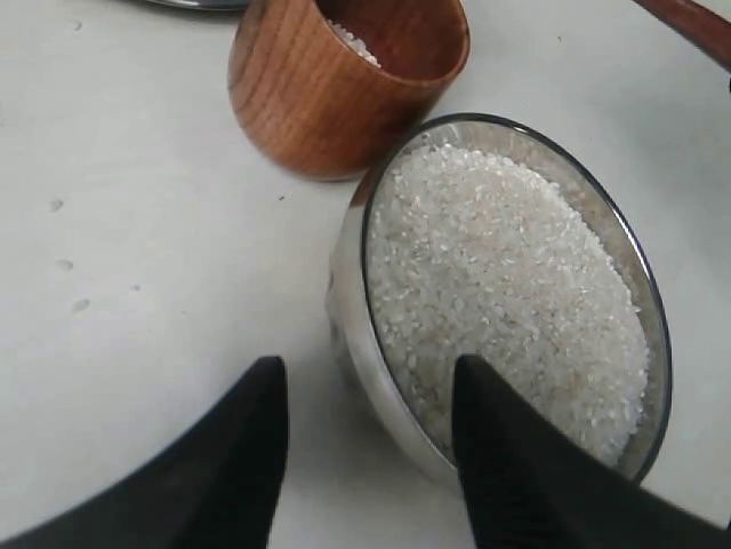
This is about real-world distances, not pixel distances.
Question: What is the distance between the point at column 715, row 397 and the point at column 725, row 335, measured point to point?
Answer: about 0.050 m

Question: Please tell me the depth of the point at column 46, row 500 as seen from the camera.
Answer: about 0.158 m

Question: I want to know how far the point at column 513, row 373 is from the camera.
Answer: about 0.191 m

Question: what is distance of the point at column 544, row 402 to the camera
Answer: about 0.191 m

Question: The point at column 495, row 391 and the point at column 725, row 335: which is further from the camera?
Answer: the point at column 725, row 335

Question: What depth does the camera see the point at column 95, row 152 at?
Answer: about 0.198 m

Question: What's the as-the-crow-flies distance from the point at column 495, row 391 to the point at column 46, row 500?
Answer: about 0.134 m

